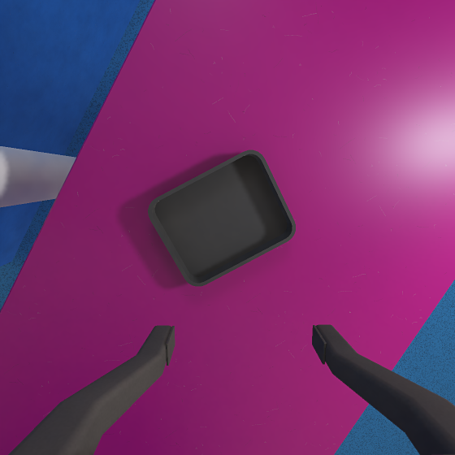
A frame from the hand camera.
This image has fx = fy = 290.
What's the vertical misalignment between the gripper heading and the spot at pixel [361, 162], seen in the wrist cam? [cm] Positive means up.
=> 10.0
Do you need to move left to be aligned with the tray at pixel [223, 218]?
=> Yes.
Tell me how much farther the gripper must advance to line up with the tray. [cm]
=> 21.3
To aim at the spot at pixel [192, 422], where should the TCP go, across and up or down? [cm] Positive means right and up.
=> (-5.3, -25.1)
